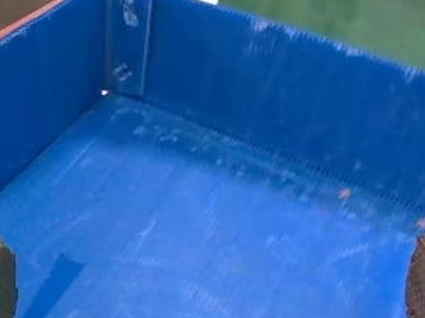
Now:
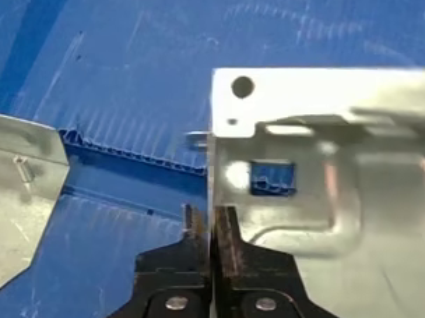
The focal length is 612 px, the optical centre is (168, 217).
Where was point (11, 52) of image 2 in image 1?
[26, 311]
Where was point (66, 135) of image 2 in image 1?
out of view
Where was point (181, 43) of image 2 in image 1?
out of view
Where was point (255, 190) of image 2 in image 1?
out of view
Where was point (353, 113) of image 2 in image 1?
out of view
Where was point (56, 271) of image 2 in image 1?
out of view
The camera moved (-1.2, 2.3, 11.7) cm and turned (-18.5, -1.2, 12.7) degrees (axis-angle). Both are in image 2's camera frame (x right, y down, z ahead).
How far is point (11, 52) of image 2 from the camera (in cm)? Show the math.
Match in image 1: (26, 311)
Lens distortion: small
With the camera's turn undone = (26, 311) rotated by (18.5, 1.2, -12.7) degrees = (42, 141)
Parallax in y = 141 - 52 = 89 px
Pixels from centre = 141 - 217 = -76 px
Depth = (focal length * move down - pixels from centre * move ahead) / parallax = (612 * 2.3 - (-76) * 11.7) / 89 = (1407.6 - (-889.2)) / 89 = 2296.8 / 89 = 25.8 cm
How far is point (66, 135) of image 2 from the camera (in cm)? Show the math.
Match in image 1: out of view, so can't triangulate
Depth ~ 22.9 cm
